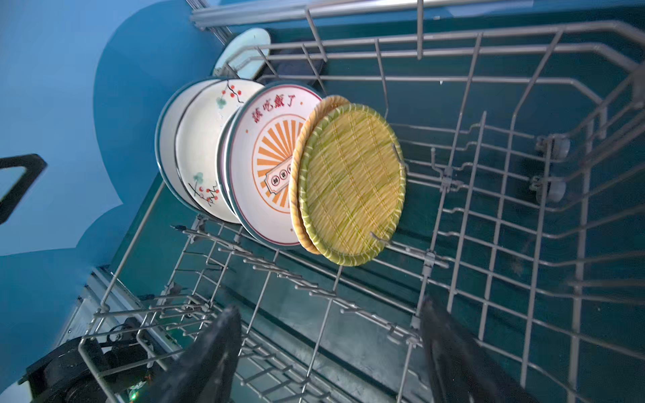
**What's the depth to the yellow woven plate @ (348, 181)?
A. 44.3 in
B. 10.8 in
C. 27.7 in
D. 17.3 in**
B

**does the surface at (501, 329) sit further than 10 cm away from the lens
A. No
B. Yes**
B

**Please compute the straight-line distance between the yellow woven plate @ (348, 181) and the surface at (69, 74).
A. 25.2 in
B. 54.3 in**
A

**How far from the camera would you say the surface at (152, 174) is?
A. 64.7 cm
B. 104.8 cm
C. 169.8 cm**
A

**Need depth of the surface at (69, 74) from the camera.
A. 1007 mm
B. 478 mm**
B

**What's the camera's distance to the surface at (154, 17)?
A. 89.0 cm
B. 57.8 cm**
B

